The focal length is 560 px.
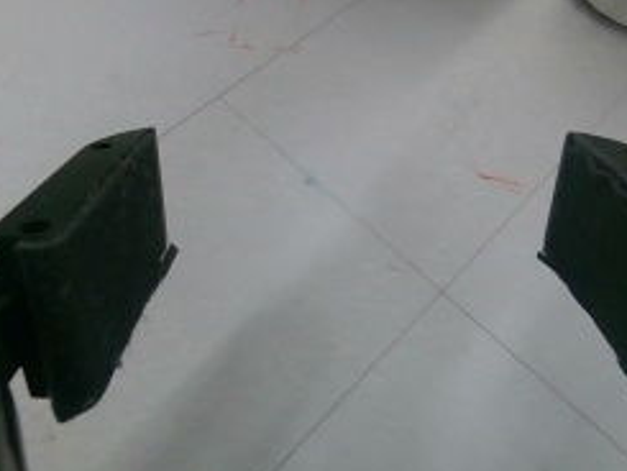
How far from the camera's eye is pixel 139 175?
0.097 meters

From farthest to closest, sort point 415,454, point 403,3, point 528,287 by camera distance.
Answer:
point 403,3
point 528,287
point 415,454

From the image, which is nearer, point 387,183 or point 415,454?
point 415,454

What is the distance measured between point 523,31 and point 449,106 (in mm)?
47

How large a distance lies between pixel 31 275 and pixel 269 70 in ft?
0.419

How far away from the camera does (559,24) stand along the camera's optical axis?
0.199 meters

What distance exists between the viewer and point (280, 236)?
0.511 feet

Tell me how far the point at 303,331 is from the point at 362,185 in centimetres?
4.8

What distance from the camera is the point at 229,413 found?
0.440ft

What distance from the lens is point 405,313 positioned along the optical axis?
5.80 inches

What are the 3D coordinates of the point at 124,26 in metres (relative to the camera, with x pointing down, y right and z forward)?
(-0.072, -0.065, 0.189)

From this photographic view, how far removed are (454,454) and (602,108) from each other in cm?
12.4

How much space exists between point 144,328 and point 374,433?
0.206 feet

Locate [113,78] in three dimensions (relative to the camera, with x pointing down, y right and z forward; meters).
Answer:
(-0.051, -0.065, 0.179)

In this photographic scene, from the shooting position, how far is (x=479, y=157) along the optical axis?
6.74 inches

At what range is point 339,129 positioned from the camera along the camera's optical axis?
0.173 meters

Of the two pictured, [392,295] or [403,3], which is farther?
[403,3]

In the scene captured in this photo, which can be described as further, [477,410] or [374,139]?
[374,139]

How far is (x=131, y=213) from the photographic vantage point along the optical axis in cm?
9.4

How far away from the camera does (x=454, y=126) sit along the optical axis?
0.577 ft

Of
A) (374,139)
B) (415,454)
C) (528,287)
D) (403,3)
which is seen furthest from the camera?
(403,3)

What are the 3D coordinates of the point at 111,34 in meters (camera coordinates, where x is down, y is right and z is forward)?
(-0.068, -0.069, 0.187)

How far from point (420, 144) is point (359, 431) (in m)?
0.087
